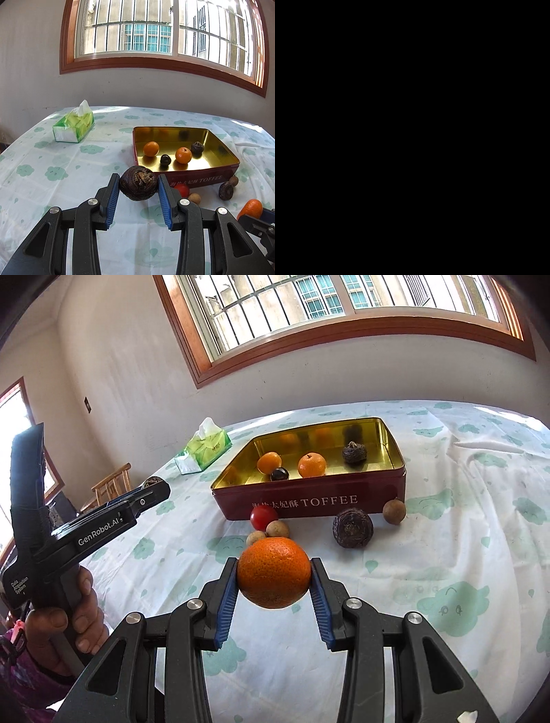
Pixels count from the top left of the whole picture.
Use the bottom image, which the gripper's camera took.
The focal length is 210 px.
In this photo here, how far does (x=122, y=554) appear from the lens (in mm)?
313

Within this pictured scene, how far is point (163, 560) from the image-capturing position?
0.854 feet

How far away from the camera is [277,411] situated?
811mm

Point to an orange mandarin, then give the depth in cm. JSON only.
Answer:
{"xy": [273, 576], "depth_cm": 9.8}

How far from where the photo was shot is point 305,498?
22.3 centimetres

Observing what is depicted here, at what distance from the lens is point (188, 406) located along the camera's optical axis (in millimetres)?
982

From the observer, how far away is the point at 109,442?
5.597 feet

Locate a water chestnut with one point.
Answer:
[353, 453]

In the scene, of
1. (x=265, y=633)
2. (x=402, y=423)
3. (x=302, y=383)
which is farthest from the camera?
(x=302, y=383)

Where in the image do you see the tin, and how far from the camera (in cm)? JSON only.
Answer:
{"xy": [309, 500], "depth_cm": 22.3}

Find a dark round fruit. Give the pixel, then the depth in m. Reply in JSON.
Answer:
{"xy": [279, 475], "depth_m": 0.300}

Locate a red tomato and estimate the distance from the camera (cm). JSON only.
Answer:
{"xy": [262, 516], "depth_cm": 22.8}

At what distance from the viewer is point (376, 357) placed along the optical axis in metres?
0.50

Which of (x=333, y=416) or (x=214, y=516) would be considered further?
(x=333, y=416)

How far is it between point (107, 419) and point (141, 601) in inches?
84.94

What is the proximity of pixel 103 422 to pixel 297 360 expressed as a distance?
2066mm

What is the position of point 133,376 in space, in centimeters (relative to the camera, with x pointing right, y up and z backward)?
(-94.1, 89.1, -97.3)

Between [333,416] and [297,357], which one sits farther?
[297,357]

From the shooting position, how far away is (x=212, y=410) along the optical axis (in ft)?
3.09

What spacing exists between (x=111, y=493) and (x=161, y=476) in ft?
2.99

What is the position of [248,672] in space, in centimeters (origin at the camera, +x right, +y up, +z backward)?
(-1.9, -12.1, -12.3)

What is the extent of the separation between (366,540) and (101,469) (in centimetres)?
303.9
